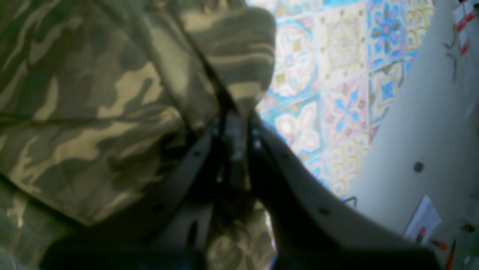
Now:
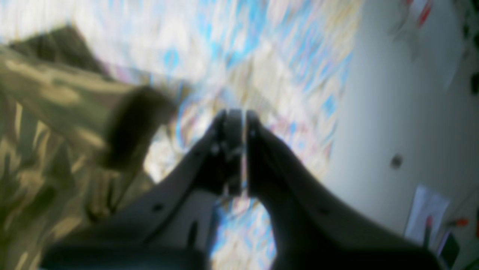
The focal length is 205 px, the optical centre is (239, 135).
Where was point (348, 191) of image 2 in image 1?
[375, 179]
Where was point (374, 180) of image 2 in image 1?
[397, 179]
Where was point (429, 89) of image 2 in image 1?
[462, 113]
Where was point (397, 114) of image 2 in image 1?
[433, 124]
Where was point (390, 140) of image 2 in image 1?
[421, 146]
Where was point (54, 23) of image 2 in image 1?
out of view
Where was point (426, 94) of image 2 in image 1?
[458, 116]
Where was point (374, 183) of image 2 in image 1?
[396, 182]
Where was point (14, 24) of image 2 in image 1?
out of view
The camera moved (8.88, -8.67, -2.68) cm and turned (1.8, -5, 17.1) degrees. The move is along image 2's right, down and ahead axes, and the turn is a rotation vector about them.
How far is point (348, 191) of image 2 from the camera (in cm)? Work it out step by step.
Same point in image 1: (375, 179)
Lens distortion: small
With the camera's turn undone = (375, 179) rotated by (-1.8, 5, -17.1) degrees = (412, 141)
Shift in x = 412 - 348 = 64 px
Pixels from centre = 412 - 239 = 173 px
Depth = (focal length · move right - pixels from centre · move ahead) / shift = (205 · 8.88 - 173 · (-2.68)) / 64 = (1820.4 - (-463.64)) / 64 = 2284.04 / 64 = 35.7 cm
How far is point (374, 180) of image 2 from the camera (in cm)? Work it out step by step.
Same point in image 1: (397, 179)
Lens distortion: small
With the camera's turn undone = (397, 179) rotated by (-1.8, 5, -17.1) degrees = (436, 134)
Shift in x = 436 - 374 = 62 px
Pixels from centre = 436 - 239 = 197 px
Depth = (focal length · move right - pixels from centre · move ahead) / shift = (205 · 8.88 - 197 · (-2.68)) / 62 = (1820.4 - (-527.96)) / 62 = 2348.36 / 62 = 37.9 cm
